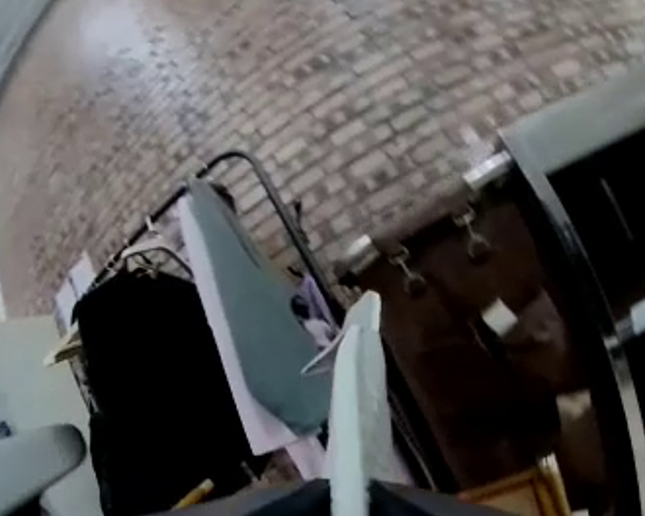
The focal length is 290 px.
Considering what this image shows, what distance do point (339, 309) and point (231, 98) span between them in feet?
3.078

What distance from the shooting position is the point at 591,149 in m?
0.304

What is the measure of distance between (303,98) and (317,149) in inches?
8.06

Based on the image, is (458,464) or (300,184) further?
(300,184)

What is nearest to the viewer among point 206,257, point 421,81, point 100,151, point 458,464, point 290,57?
point 458,464

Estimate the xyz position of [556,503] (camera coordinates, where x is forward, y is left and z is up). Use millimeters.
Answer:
(192, -259, -257)

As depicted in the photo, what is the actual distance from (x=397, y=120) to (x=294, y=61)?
0.458 m

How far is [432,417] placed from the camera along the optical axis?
40.6cm

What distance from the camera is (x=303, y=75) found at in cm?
100.3

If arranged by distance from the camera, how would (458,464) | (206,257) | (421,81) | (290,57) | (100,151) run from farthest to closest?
(100,151)
(290,57)
(421,81)
(206,257)
(458,464)

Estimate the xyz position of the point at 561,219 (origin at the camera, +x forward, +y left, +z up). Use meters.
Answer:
(0.317, -0.302, 0.064)

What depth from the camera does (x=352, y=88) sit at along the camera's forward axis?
93.9 cm

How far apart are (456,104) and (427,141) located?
156mm

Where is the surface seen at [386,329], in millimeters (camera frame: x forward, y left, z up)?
(454, -102, -112)

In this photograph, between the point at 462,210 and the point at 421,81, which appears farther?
the point at 421,81

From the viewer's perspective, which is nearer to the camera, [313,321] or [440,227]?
[440,227]

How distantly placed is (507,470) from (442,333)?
249 millimetres

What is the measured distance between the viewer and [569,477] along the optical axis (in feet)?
0.900

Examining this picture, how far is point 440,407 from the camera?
39.7 cm

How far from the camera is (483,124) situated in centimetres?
79.8

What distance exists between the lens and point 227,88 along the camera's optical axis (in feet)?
3.627

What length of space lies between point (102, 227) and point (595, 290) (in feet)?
5.719

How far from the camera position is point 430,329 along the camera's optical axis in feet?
1.336
